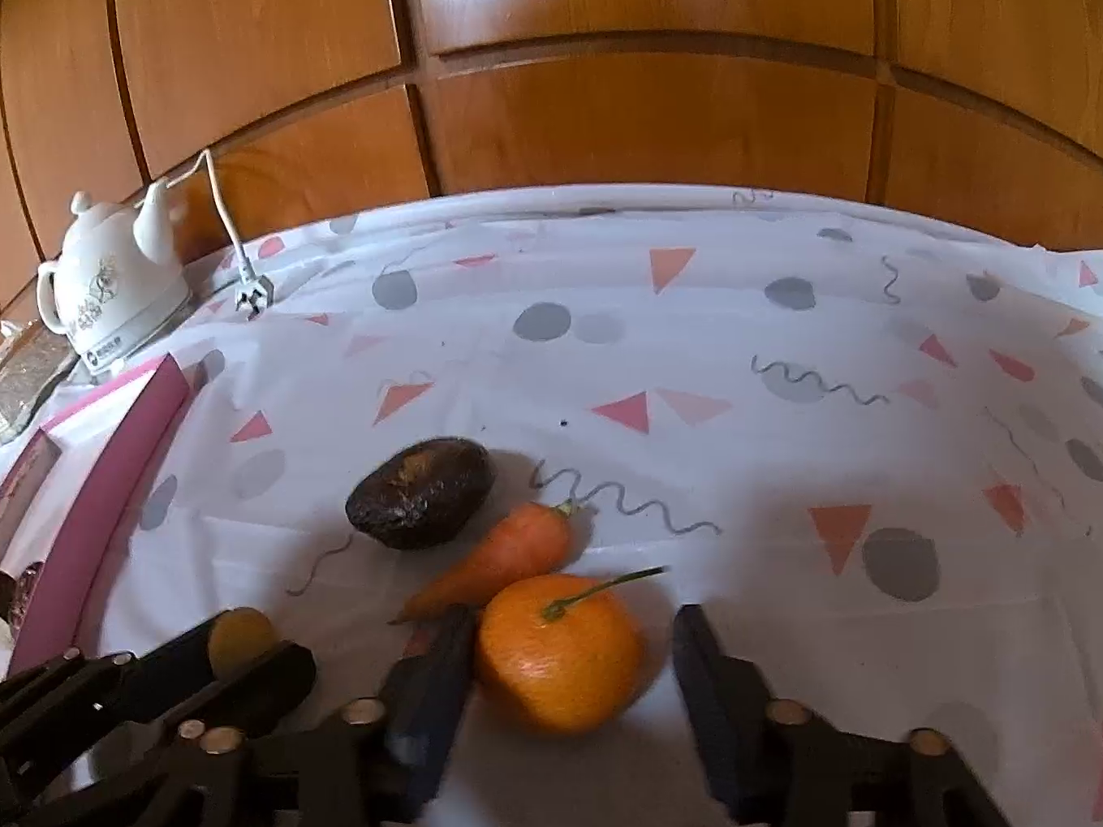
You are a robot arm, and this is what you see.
Should the orange @ <564, 675> go down or up in the frame in order to reach the carrot? up
Does the orange @ <564, 675> have a width larger than 6 centimetres? (Y/N) N
